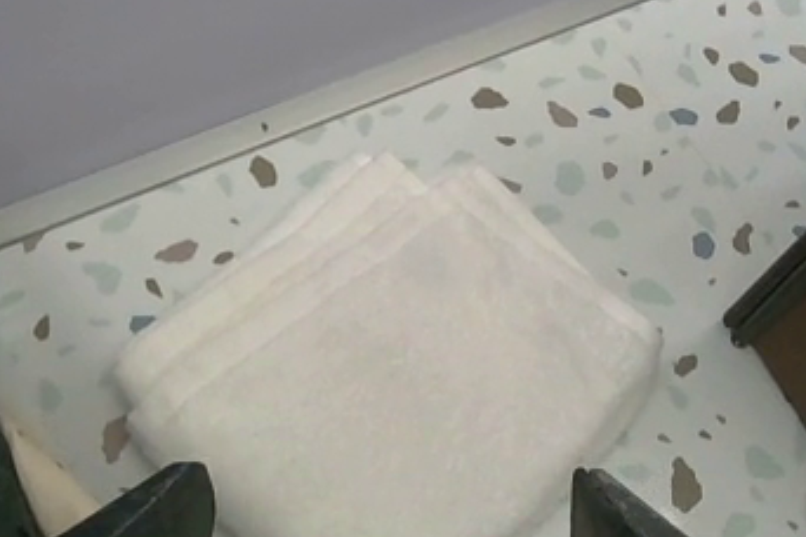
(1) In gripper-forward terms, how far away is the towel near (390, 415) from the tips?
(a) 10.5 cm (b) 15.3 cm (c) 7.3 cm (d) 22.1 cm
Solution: (b) 15.3 cm
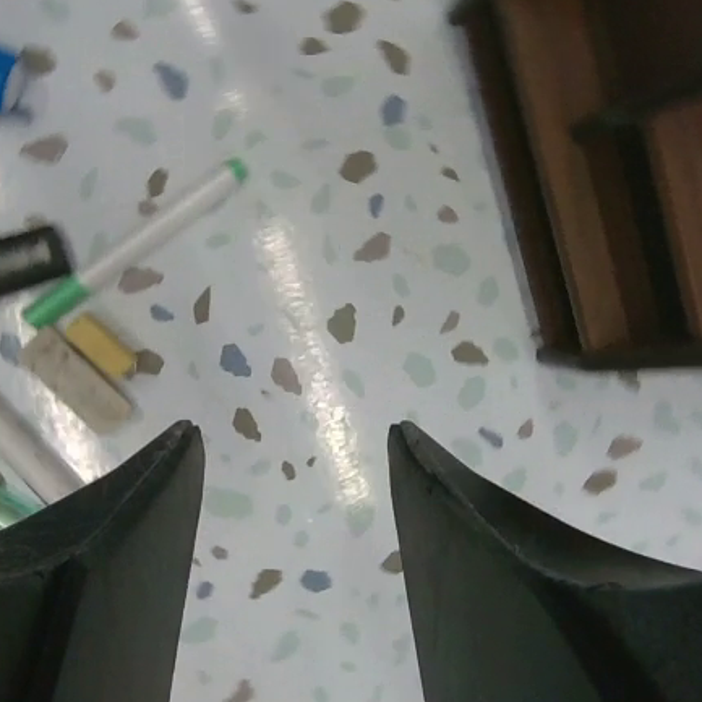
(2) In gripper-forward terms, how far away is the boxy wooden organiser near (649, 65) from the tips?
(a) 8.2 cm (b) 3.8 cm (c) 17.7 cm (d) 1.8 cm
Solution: (c) 17.7 cm
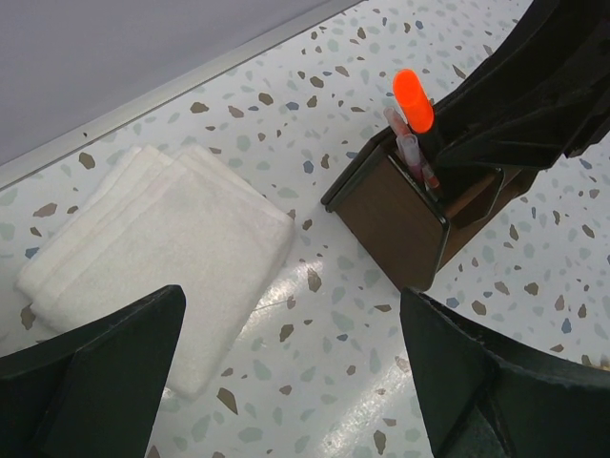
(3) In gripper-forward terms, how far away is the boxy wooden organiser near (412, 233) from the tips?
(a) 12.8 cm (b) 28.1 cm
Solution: (a) 12.8 cm
